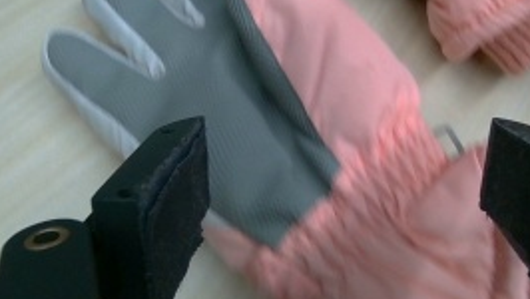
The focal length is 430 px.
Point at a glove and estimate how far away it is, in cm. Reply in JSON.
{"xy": [347, 224], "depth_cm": 12.8}
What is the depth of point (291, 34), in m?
0.149
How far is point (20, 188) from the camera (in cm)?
16.2
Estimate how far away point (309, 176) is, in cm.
13.6
